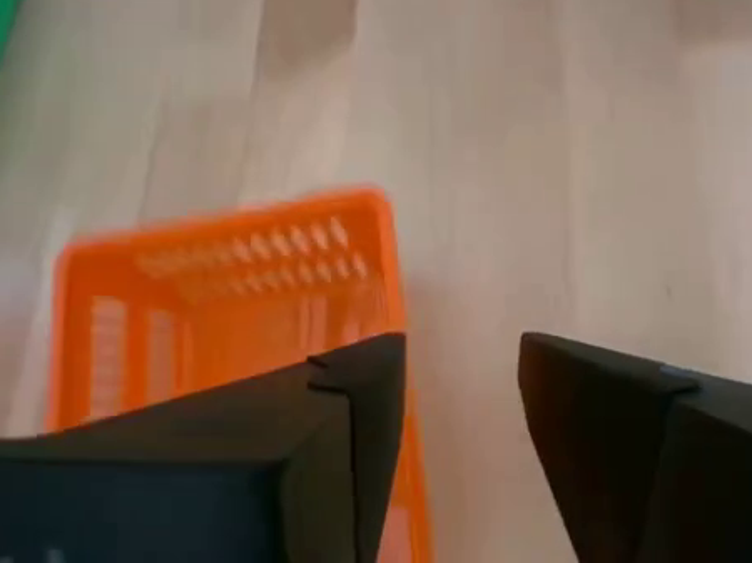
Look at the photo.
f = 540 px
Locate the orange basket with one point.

<226, 279>

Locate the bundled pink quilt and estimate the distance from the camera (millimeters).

I don't see any bundled pink quilt in this image.

